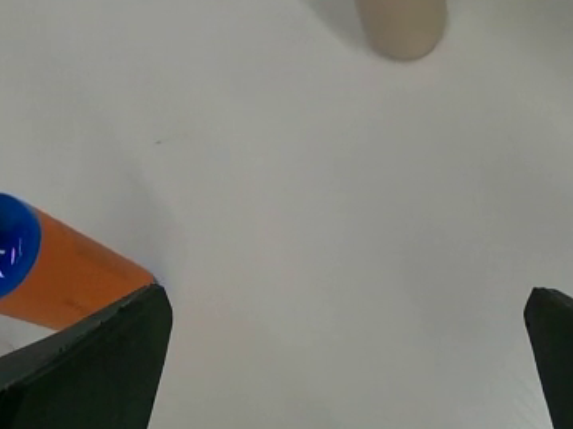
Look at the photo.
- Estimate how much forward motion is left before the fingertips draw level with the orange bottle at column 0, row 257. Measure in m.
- 0.091 m
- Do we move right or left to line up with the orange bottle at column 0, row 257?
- Left
